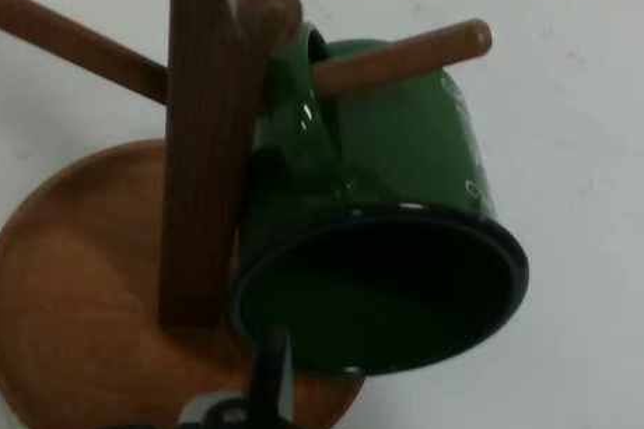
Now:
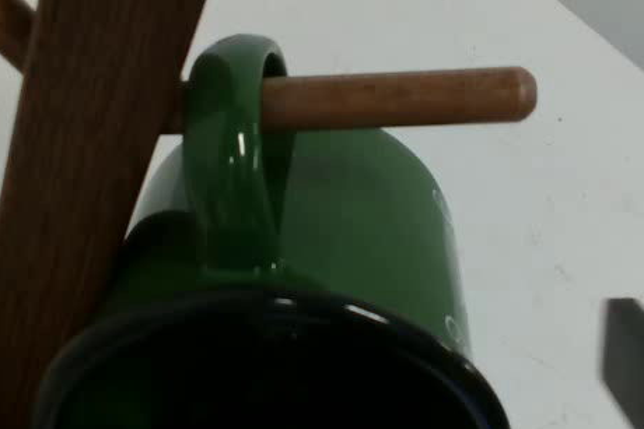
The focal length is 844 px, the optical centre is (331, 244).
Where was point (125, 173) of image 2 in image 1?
[239, 149]
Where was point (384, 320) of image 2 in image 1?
[424, 204]
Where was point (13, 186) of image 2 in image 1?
[170, 171]
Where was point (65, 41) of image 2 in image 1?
[187, 91]
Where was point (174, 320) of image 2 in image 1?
[296, 234]
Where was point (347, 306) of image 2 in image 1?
[399, 204]
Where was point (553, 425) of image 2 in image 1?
[583, 191]
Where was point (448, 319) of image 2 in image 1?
[468, 183]
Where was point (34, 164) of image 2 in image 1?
[181, 157]
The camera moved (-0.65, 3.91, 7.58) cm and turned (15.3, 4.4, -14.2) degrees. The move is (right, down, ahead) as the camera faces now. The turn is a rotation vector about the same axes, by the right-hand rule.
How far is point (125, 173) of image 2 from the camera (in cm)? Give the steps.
In image 1: (239, 149)
Lens distortion: small
Corrected for the turn = (239, 149) rotated by (-15.3, -4.4, 14.2) degrees = (171, 346)
Parallax in y = 346 − 173 = 173 px
Pixels from centre = 346 − 244 = 102 px
Depth = (focal length × move down − pixels from centre × move ahead) / parallax = (844 × 3.91 − 102 × 7.58) / 173 = (3300.04 − 773.16) / 173 = 2526.88 / 173 = 14.6 cm
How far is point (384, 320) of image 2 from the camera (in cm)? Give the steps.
In image 1: (424, 204)
Lens distortion: small
Corrected for the turn = (424, 204) rotated by (-15.3, -4.4, 14.2) degrees = (339, 447)
Parallax in y = 447 − 320 = 127 px
Pixels from centre = 447 − 244 = 203 px
Depth = (focal length × move down − pixels from centre × move ahead) / parallax = (844 × 3.91 − 203 × 7.58) / 127 = (3300.04 − 1538.74) / 127 = 1761.3 / 127 = 13.9 cm
